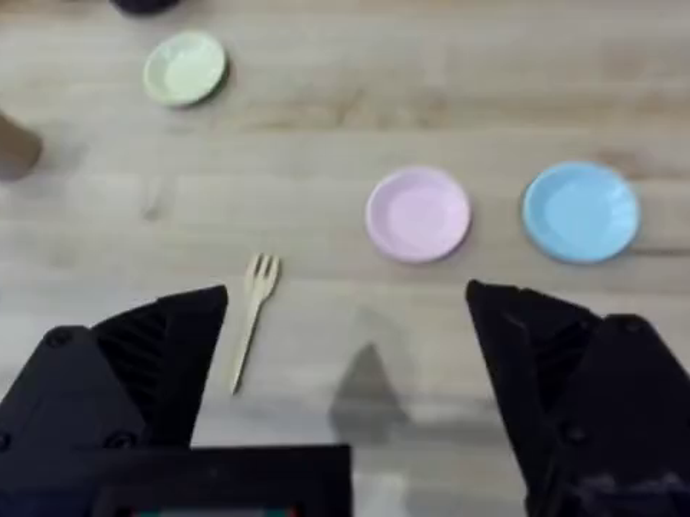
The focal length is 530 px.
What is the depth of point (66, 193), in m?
0.480
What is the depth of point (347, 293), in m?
0.406
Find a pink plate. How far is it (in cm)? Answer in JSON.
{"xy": [416, 216], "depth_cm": 40.9}
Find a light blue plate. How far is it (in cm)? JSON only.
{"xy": [581, 210], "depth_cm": 38.8}
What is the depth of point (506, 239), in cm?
39.7
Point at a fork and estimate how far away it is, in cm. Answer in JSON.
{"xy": [250, 319], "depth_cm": 41.3}
